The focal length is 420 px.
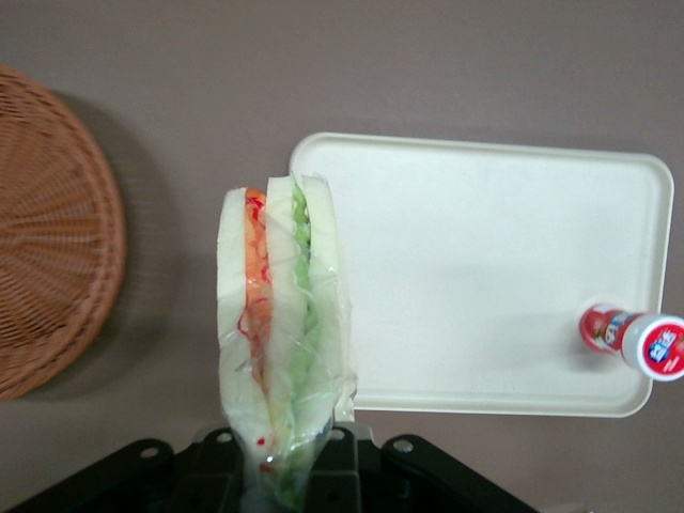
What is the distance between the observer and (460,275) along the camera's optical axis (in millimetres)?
413

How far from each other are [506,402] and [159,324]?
14.06 inches

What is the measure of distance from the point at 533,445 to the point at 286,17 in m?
0.493

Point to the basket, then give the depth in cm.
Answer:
[48,236], 38.0 cm

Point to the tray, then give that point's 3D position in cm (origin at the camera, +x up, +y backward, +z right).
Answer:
[481,278], at (-1.6, -41.4, 13.6)

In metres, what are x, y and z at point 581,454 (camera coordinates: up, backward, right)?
(-0.203, -0.432, 0.249)

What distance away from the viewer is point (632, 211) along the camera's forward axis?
0.414m

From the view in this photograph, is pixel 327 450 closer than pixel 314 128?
Yes

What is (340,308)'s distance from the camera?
129mm

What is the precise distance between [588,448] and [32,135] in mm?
625

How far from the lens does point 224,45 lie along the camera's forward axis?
389mm

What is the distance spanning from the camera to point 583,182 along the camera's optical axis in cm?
41.0

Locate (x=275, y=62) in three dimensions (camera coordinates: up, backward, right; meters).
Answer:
(0.190, -0.392, -0.066)

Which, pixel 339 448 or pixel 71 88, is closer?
pixel 339 448

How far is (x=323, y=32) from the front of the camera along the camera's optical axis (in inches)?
15.45

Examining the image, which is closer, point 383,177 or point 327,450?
point 327,450

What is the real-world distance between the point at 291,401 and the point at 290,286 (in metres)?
0.034

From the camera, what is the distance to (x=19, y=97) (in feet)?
1.119

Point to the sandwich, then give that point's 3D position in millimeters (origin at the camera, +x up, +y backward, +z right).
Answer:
[281,342], at (-23, -120, -18)

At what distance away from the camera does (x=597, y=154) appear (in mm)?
409
